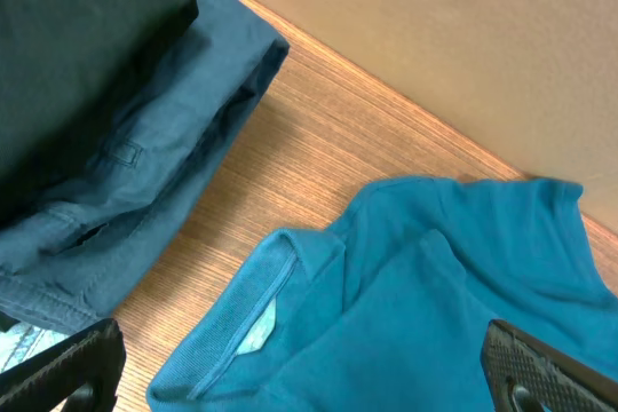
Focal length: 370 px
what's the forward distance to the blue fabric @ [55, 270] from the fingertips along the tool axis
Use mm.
Around 97 mm forward.
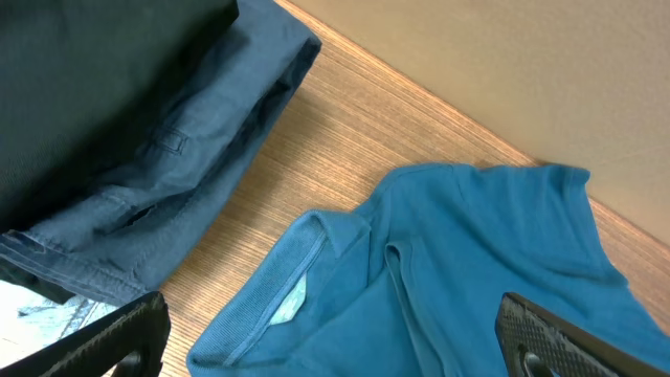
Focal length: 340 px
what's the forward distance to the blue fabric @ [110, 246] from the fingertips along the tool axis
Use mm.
Around 98 mm forward.
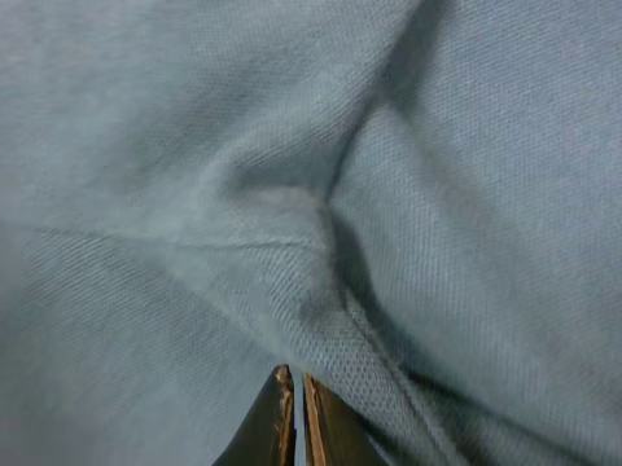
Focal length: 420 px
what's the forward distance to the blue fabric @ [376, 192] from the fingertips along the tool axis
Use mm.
Around 24 mm forward.
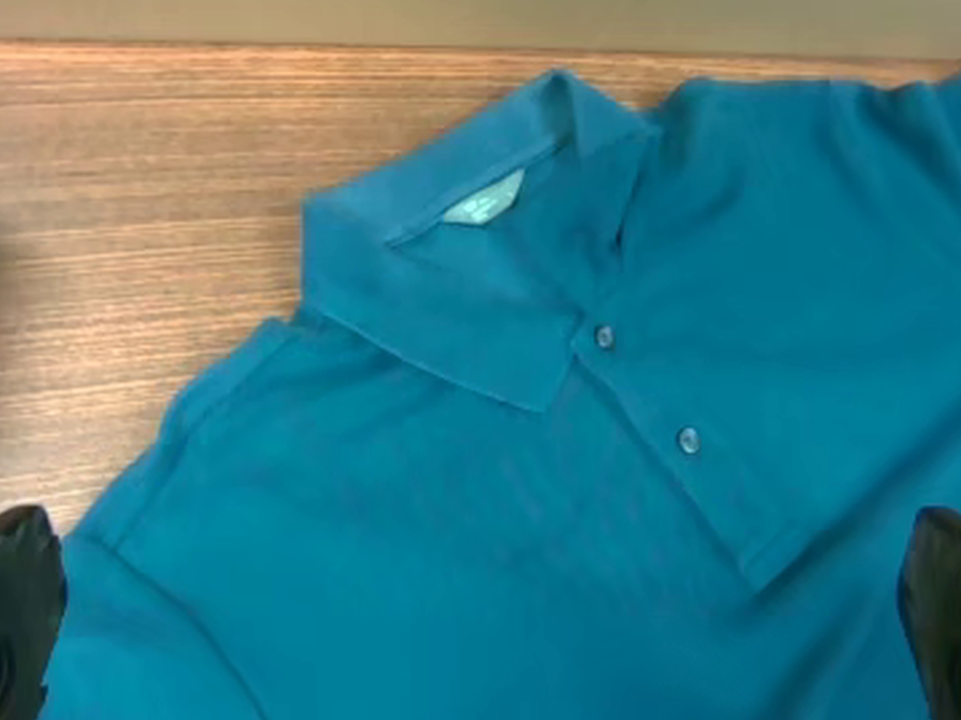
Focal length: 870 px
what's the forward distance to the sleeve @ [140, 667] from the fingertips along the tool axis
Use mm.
Around 143 mm forward.
